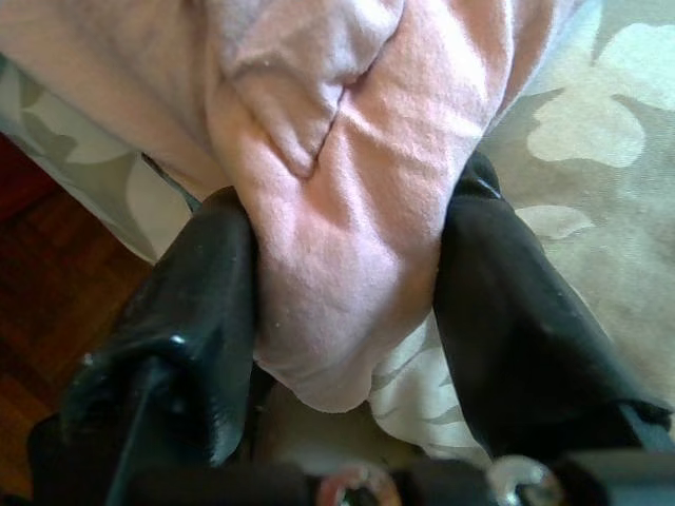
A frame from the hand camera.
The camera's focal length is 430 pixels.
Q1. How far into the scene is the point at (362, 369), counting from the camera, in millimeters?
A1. 88 mm

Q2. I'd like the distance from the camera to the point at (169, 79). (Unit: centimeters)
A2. 8.4 cm

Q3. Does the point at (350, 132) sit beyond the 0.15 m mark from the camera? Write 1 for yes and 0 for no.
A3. 0

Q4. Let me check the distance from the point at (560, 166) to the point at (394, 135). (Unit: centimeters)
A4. 5.4 cm

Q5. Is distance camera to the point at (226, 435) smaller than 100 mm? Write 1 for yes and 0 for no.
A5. 1

